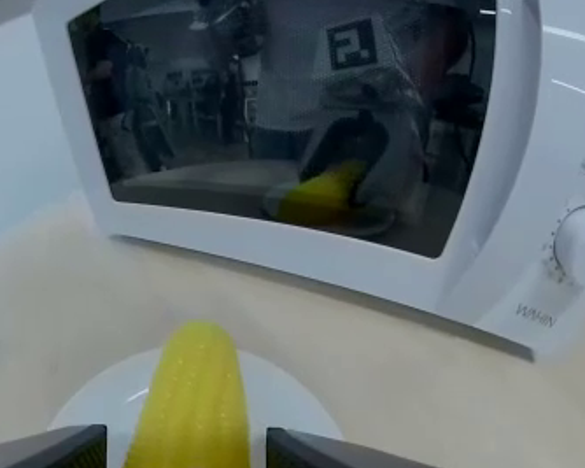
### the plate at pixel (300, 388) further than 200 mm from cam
no

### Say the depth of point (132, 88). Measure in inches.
Its depth is about 6.8 in.

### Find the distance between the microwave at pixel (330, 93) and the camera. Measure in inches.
Somewhere near 6.1 in.

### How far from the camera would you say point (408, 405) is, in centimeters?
14.0 cm.

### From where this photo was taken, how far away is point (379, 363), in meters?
It's about 0.163 m away.

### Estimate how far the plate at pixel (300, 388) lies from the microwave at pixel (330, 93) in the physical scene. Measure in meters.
Looks like 0.160 m.

